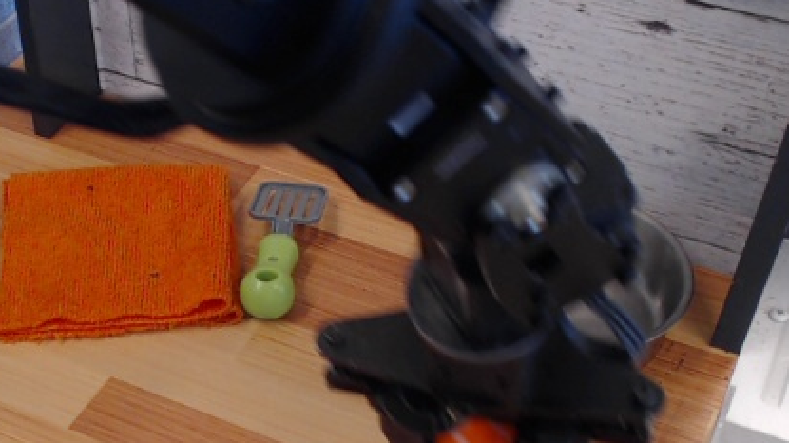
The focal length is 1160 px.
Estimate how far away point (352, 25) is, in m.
0.172
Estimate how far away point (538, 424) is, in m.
0.347
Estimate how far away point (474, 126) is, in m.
0.210
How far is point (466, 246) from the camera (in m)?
0.267
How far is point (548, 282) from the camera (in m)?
0.264
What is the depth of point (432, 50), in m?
0.196
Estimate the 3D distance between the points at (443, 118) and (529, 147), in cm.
2.4
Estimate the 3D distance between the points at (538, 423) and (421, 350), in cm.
4.2
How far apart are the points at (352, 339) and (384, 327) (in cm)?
1.0
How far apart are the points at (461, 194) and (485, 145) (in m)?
0.012
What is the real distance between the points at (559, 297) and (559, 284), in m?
0.007
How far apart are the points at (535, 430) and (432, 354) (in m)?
0.051
